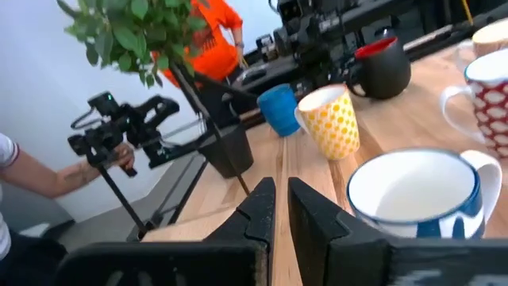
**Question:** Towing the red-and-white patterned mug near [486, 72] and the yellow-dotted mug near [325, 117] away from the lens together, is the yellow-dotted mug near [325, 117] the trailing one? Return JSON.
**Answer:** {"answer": "no"}

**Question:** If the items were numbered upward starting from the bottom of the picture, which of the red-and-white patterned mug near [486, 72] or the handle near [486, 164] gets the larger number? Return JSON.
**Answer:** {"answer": "the red-and-white patterned mug"}

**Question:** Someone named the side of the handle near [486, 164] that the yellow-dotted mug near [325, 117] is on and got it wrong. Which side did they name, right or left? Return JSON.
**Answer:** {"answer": "right"}

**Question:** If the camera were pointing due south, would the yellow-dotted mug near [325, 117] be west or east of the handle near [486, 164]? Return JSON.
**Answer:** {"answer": "east"}

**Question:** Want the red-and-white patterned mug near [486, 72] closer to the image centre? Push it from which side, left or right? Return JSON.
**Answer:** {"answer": "right"}

